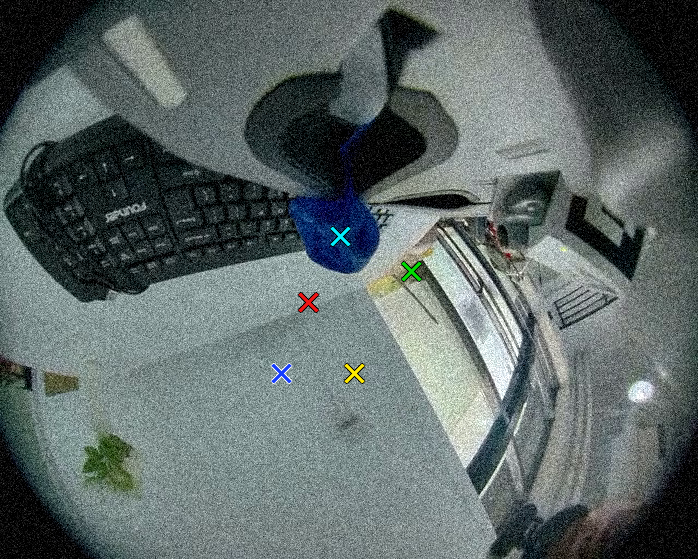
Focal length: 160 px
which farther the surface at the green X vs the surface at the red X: The surface at the green X
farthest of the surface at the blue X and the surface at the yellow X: The surface at the yellow X
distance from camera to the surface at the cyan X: 10.2 centimeters
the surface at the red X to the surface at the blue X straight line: 29.7 centimeters
